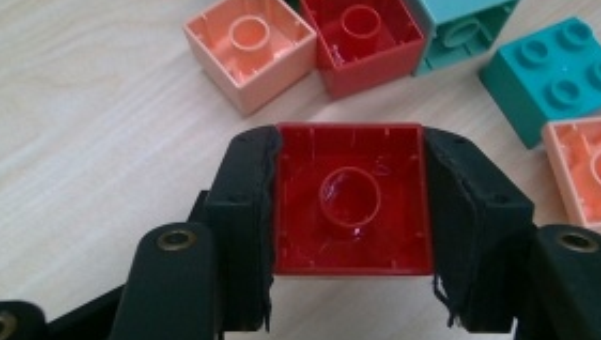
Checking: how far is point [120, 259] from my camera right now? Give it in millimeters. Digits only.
149
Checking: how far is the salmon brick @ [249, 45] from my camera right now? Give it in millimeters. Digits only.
156
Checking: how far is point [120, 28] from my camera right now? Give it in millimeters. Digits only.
178
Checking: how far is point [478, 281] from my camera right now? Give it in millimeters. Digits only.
77
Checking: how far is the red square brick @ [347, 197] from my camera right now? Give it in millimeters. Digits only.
105
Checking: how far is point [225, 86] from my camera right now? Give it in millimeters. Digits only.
154
